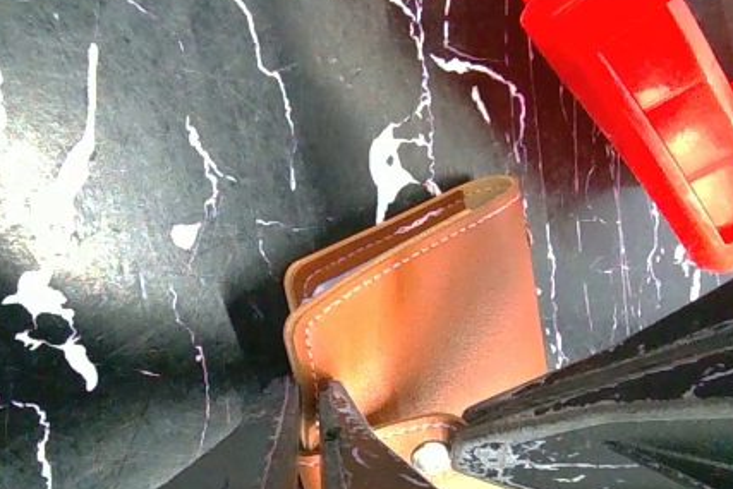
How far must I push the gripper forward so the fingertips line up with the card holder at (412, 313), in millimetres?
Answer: 18 mm
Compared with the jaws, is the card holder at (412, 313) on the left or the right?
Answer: Right
